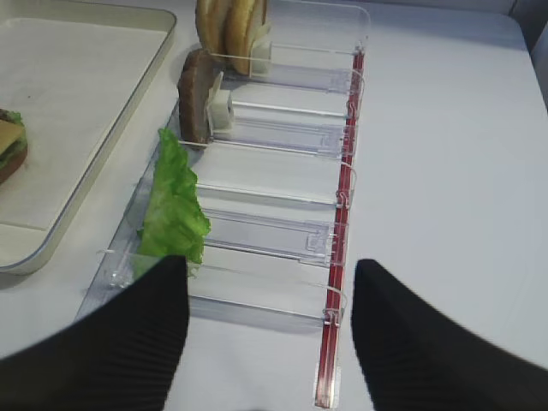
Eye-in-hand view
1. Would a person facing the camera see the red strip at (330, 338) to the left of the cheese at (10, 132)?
yes
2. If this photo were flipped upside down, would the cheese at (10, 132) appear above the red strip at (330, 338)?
no
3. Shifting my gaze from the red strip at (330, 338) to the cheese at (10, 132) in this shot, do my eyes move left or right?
left
